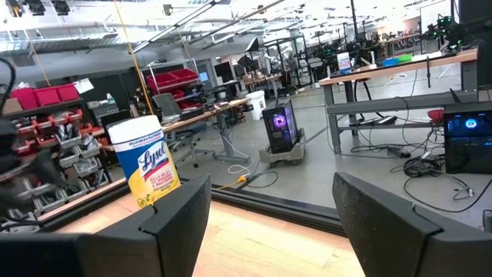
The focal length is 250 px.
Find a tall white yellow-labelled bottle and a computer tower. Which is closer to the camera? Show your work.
Tall white yellow-labelled bottle: at (137, 137), depth ≈ 50.3 cm
Computer tower: at (279, 118), depth ≈ 250.7 cm
Compare the depths: 50.3 < 250.7
Answer: tall white yellow-labelled bottle
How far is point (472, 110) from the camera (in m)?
1.699
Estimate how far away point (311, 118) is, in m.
4.077
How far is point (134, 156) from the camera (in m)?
0.506
